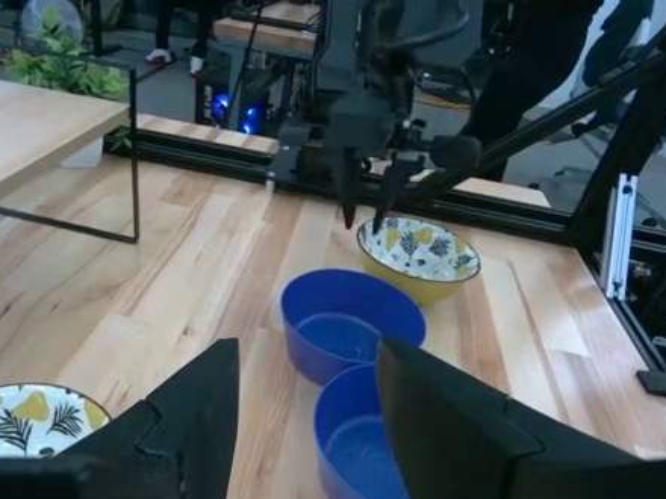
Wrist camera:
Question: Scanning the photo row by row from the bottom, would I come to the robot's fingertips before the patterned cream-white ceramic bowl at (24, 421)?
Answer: no

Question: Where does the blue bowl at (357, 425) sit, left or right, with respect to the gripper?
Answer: right

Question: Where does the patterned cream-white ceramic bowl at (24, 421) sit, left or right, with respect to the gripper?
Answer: left

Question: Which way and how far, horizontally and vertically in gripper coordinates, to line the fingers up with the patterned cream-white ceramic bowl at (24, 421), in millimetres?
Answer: 157 millimetres left, 126 millimetres down

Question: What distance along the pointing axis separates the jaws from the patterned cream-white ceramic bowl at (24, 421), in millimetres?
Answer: 148 millimetres

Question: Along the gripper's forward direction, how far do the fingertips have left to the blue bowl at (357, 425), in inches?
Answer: 8.2 inches

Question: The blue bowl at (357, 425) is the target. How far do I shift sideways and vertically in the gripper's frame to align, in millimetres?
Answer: 56 millimetres right, 173 millimetres down

